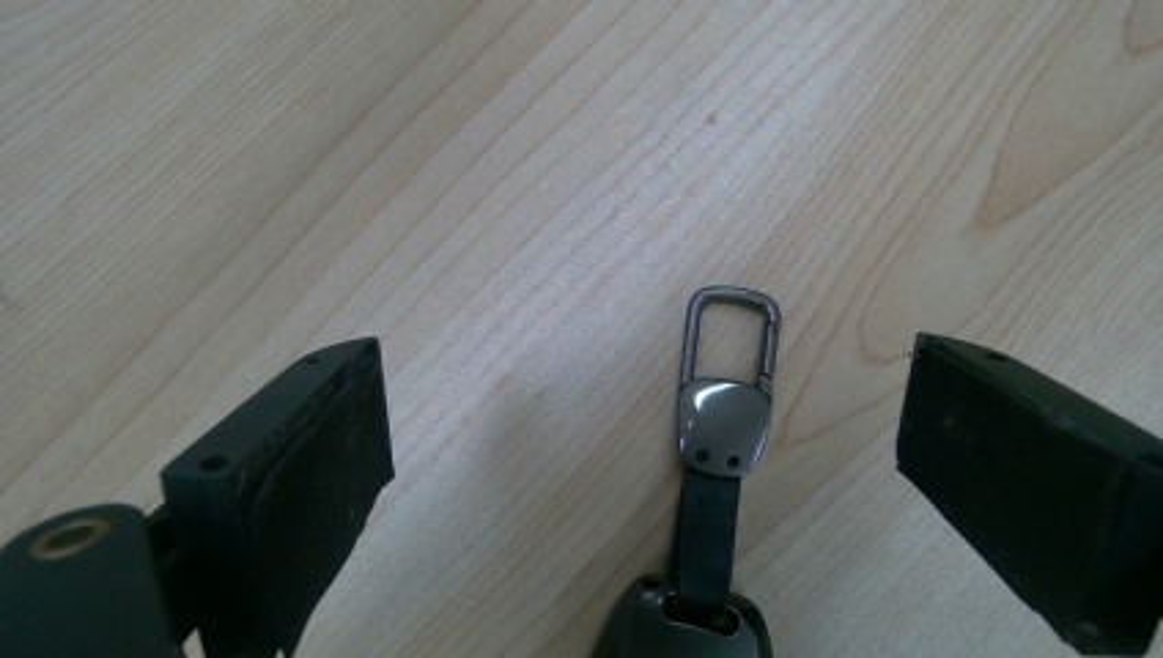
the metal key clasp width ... 2.0cm.
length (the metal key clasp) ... 4.3cm.
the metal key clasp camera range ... 13.4cm.
